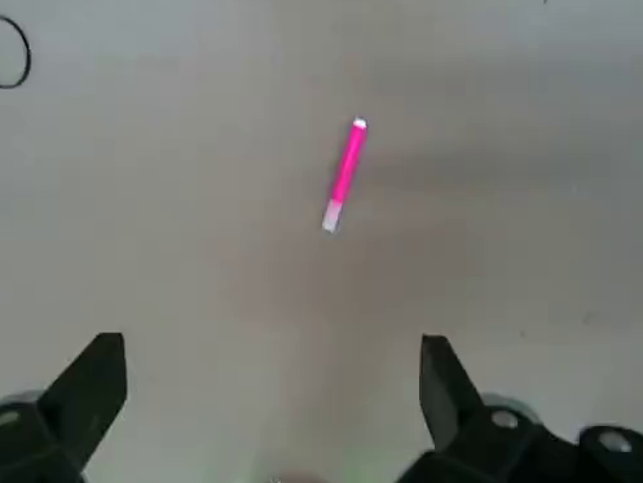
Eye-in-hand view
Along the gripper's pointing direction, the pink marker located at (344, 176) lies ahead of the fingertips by 42 centimetres.
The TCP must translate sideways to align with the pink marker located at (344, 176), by 5 centimetres right.
